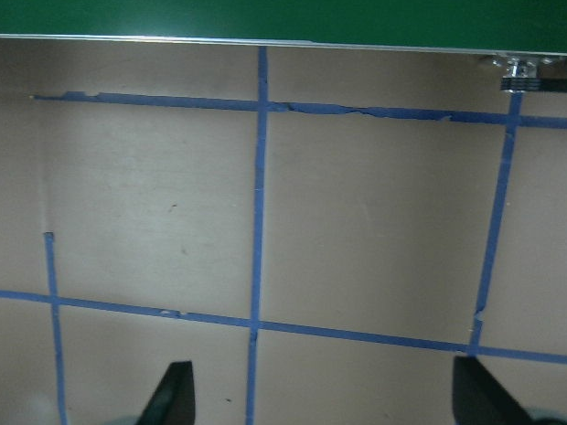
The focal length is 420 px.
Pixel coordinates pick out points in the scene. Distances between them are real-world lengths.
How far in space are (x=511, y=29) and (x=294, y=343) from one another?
14.49 inches

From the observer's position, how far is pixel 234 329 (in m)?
0.489

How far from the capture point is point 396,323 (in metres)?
0.458

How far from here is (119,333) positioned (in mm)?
513

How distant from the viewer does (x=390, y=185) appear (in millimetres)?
427

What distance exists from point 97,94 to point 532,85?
0.420m

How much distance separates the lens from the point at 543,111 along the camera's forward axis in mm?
391

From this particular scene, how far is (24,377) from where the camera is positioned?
0.550m

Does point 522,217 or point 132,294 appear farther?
point 132,294

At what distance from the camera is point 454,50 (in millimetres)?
327

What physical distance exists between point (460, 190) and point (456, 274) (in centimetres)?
8.9

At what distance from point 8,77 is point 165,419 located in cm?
48.4

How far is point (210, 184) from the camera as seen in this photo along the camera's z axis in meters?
0.455

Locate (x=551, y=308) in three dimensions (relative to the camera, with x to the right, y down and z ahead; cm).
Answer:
(27.7, 9.9, 43.0)

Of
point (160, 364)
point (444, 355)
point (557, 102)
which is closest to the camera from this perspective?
point (557, 102)

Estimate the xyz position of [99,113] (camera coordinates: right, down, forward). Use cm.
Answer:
(-19.7, -10.6, 45.6)

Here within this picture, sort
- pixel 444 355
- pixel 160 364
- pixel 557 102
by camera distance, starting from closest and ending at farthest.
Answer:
pixel 557 102
pixel 444 355
pixel 160 364

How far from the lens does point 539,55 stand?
31.9 cm

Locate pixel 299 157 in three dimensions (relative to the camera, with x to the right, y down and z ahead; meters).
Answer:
(0.016, -0.056, 0.434)

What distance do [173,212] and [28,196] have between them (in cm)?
17.4

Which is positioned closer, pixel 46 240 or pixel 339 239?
pixel 339 239

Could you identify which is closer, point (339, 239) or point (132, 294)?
point (339, 239)

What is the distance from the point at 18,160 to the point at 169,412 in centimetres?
46.8
